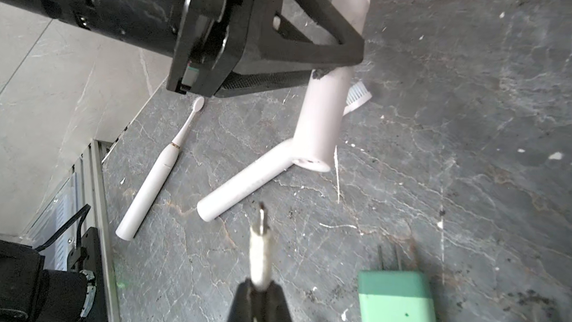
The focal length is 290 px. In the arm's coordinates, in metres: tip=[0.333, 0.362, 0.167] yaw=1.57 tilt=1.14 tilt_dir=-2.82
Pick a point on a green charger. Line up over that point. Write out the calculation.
Green charger: pixel (395, 296)
Where the gripper would land: (264, 297)
Error right in the picture ≈ 0.013 m
Error up in the picture ≈ 0.010 m
Picture right, in the arm's axes = (cos(yaw), sin(yaw)) = (cos(1.57), sin(1.57)) = (0.001, 1.000)
Picture up, in the arm's axes = (-sin(yaw), cos(yaw)) = (-1.000, 0.001)
Move = error right × picture right + error up × picture up = 0.013 × (0.001, 1.000) + 0.010 × (-1.000, 0.001) = (-0.010, 0.013) m
New position = tip + move = (0.333, 0.362) + (-0.010, 0.013) = (0.323, 0.375) m
Distance to move = √((-0.010)² + 0.013²) = 0.016 m
Lined up to begin with (within 0.02 m)? 0.016 < 0.02, so yes
